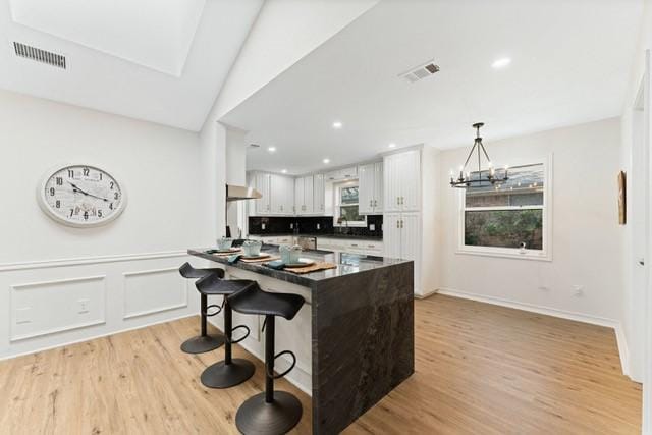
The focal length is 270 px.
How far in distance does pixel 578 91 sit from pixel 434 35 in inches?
72.4

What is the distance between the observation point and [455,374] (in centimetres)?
226

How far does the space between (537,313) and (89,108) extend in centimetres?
611

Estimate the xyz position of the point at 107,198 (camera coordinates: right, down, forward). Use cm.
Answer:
(-248, -22, 306)

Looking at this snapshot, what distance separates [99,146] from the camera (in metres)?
3.04

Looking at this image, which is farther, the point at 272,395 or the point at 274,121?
the point at 274,121

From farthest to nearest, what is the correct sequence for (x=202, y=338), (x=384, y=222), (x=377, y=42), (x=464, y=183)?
(x=384, y=222), (x=464, y=183), (x=202, y=338), (x=377, y=42)

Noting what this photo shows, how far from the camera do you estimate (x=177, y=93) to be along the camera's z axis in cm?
309

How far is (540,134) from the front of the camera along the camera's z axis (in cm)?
374

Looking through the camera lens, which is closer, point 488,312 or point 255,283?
point 255,283

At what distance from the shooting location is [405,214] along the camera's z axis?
4.47 metres

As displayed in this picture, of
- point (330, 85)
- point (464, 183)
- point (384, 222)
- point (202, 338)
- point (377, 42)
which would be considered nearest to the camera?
point (377, 42)

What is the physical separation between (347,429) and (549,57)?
295 cm

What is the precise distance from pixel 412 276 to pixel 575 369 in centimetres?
165

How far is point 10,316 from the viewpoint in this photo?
2574mm

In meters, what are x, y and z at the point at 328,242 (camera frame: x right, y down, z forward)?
(0.05, 0.54, 5.69)

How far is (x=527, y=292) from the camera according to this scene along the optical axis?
151 inches

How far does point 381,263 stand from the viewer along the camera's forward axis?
210 cm

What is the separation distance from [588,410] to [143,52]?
186 inches

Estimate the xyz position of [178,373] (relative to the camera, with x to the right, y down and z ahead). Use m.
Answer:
(-1.24, 1.32, 2.28)

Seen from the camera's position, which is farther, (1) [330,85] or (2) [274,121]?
(2) [274,121]

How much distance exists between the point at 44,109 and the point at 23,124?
0.77 feet

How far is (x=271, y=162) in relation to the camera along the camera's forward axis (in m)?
5.41
